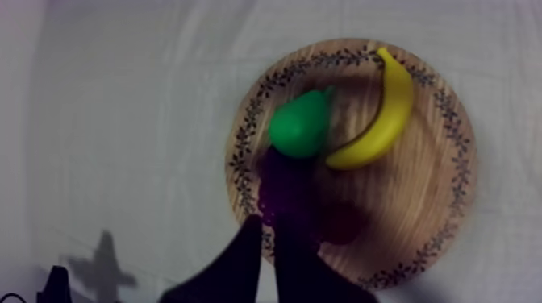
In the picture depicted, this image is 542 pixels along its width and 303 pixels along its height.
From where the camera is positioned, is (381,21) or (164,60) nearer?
(381,21)

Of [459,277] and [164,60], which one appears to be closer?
[459,277]

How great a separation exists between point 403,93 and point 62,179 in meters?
0.626

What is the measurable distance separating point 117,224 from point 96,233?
0.069 metres

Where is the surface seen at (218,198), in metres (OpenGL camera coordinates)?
(-0.083, -0.063, -0.420)

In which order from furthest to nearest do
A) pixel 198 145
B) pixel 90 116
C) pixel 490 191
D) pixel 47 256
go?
pixel 47 256, pixel 90 116, pixel 198 145, pixel 490 191

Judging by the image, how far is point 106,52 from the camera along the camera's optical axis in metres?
0.484

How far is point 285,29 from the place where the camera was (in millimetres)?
390

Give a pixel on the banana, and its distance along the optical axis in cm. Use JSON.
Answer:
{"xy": [380, 121], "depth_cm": 32.2}

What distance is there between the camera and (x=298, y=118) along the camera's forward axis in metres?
0.336

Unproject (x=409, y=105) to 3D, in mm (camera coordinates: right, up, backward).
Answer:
(138, 51, -314)

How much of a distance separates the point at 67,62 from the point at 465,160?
0.714m

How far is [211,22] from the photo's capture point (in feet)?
1.384

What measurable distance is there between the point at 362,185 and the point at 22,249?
32.01 inches

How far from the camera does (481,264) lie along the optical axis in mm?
320

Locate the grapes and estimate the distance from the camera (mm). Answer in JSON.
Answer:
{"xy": [286, 193], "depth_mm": 338}

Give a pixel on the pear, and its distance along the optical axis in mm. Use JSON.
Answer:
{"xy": [300, 125], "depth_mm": 336}

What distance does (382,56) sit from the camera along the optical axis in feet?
1.083

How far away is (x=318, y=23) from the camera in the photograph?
14.84 inches

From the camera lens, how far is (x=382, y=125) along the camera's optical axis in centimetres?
32.0
